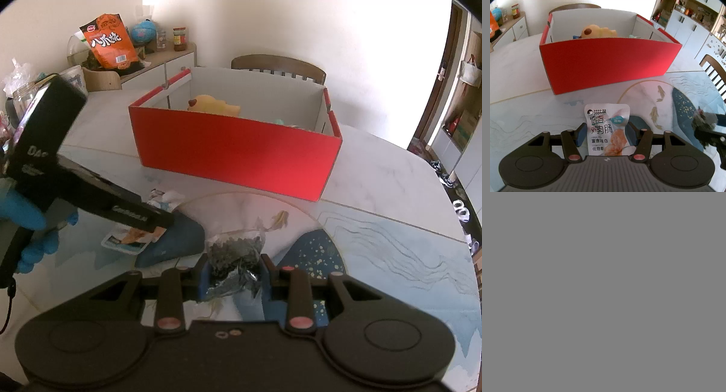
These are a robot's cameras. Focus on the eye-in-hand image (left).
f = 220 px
The range from the camera to the pouch at (132, 238) is 9 in.
The range from the camera to the table at (391, 229) is 11 in.
Between point (301, 126) and point (299, 143), the one more in the foreground is point (299, 143).
The segment joining the table at (391, 229) and the pouch at (132, 238) has a length of 14 in.
